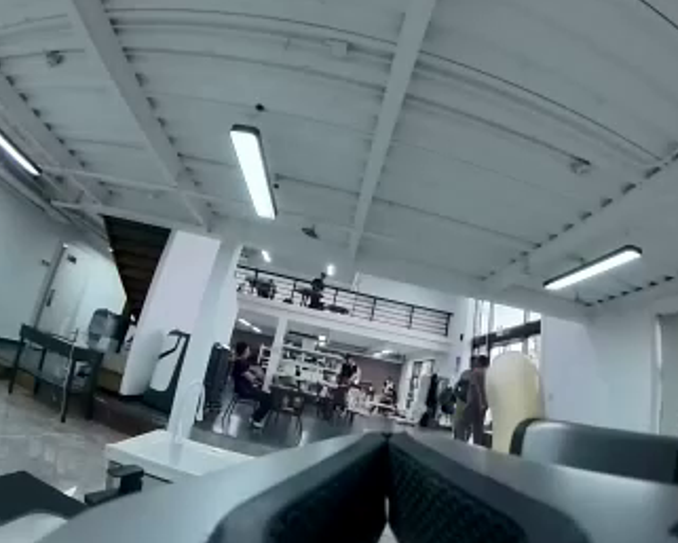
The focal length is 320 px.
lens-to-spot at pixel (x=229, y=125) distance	2.38 meters.
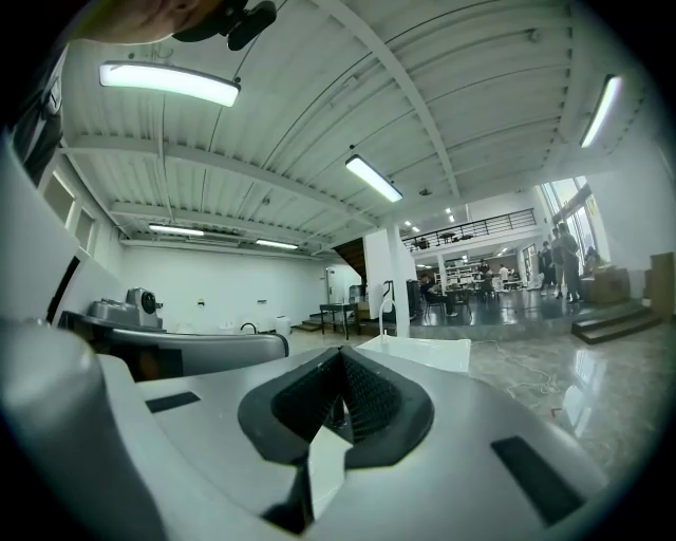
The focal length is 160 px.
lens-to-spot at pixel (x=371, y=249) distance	4.22 meters.
